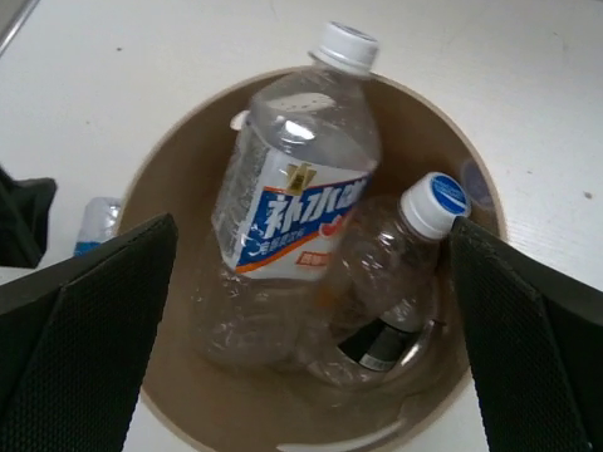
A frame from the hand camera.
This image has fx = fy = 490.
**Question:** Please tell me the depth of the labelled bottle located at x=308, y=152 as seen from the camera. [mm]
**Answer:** 230

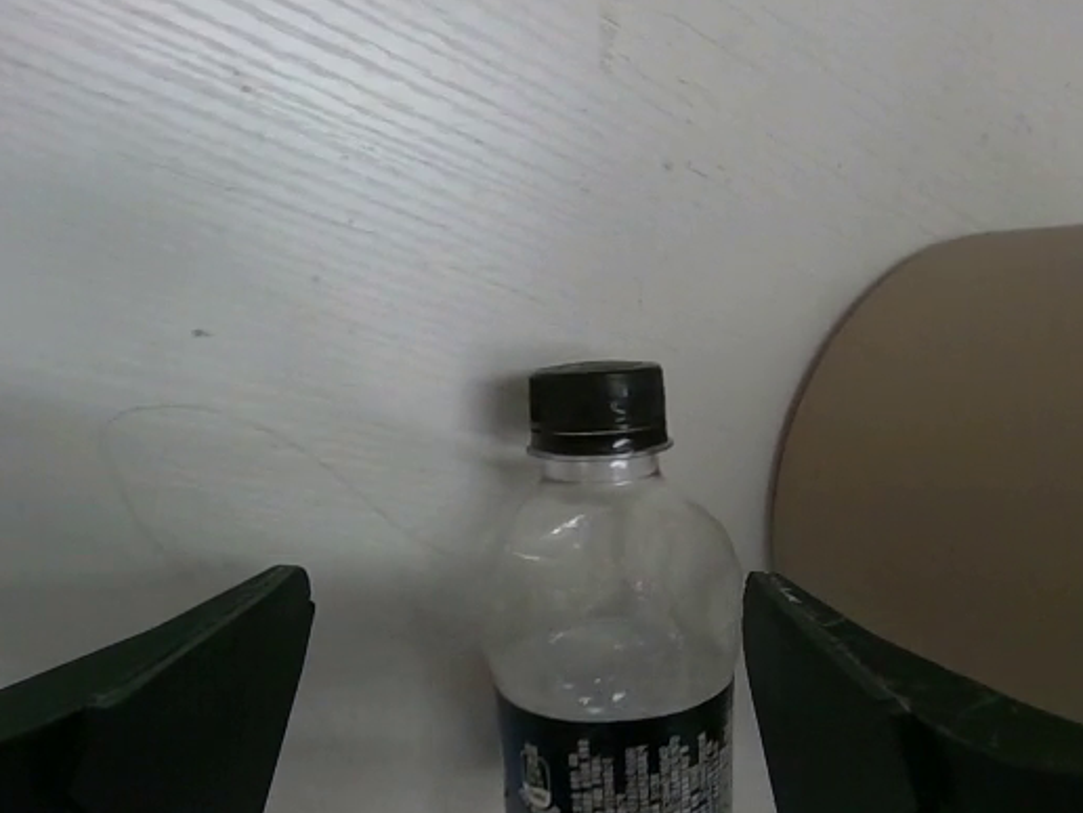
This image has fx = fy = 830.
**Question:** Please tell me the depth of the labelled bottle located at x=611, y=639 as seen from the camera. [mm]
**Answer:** 174

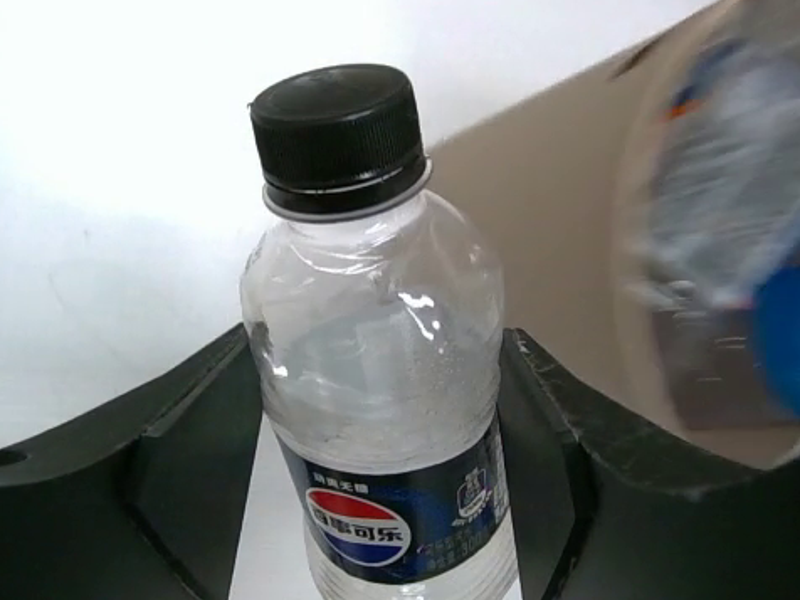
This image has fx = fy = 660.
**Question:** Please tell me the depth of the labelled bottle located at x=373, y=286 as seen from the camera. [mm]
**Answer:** 122

